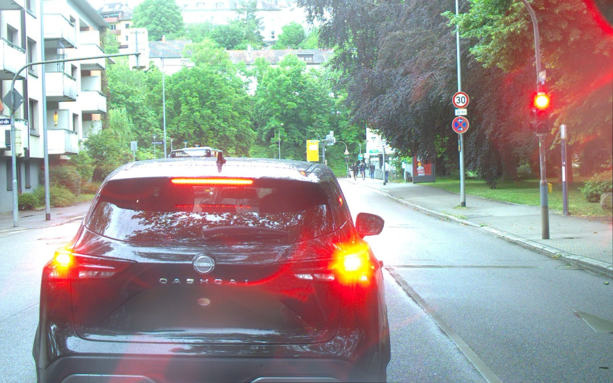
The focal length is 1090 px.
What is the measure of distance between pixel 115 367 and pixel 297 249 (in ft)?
3.33

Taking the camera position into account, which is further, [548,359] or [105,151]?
[105,151]

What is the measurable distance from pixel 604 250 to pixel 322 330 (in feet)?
52.2

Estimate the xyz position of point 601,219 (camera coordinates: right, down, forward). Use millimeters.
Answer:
(7807, 822, 28786)

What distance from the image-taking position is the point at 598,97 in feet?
110

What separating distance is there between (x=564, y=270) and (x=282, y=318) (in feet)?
41.7

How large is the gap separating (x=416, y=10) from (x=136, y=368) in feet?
180

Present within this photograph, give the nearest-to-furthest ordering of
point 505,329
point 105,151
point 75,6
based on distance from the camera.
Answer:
1. point 505,329
2. point 75,6
3. point 105,151

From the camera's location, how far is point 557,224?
27.8m

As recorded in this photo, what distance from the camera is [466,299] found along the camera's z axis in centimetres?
1329

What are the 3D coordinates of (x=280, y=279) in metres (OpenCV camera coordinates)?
(-0.11, 0.43, 5.13)

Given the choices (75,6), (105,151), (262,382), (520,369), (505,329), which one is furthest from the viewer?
(105,151)

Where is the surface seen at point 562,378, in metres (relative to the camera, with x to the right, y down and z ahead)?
(1.97, 1.45, 8.35)

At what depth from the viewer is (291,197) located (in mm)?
5259

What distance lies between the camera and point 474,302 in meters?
13.1

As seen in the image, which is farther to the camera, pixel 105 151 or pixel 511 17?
pixel 105 151

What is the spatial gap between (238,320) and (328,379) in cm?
50

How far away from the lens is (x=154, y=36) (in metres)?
35.5

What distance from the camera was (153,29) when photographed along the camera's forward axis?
3556 cm

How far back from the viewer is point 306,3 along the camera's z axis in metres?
64.1

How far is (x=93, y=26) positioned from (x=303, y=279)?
66754 millimetres

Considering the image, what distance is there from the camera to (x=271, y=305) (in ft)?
16.8

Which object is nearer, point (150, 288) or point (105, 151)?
point (150, 288)
